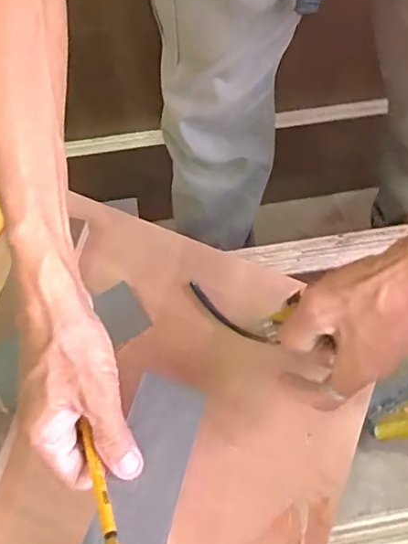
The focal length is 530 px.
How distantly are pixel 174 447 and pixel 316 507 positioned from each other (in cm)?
11.3

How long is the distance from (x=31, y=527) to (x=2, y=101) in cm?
28.6

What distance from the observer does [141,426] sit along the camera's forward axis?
0.37 m

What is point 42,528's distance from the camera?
0.39 m

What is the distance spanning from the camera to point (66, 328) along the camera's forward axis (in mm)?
318

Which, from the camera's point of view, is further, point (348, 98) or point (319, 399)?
point (348, 98)

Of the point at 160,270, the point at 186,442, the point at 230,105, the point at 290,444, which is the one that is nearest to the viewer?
the point at 186,442

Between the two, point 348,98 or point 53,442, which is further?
point 348,98

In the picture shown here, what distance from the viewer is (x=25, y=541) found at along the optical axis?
0.38m

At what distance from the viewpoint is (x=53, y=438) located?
328 millimetres

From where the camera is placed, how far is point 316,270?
518 mm

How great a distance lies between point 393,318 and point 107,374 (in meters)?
0.17

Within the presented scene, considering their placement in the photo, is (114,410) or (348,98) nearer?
(114,410)

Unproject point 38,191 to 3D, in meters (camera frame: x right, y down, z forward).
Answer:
(-0.099, -0.049, 0.320)

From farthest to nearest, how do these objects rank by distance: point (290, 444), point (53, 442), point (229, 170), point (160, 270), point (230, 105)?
point (229, 170) > point (230, 105) > point (160, 270) > point (290, 444) > point (53, 442)

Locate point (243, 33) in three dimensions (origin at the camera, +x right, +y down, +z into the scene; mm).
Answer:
(37, -225, 485)

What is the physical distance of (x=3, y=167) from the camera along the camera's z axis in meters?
0.31

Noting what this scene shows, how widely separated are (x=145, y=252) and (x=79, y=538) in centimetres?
23.5

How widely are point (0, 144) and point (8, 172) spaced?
0.02 m

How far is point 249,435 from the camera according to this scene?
1.362 feet

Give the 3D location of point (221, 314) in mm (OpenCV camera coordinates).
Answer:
(16, 37, 472)

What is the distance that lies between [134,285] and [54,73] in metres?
0.20

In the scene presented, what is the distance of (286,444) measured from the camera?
1.350 feet
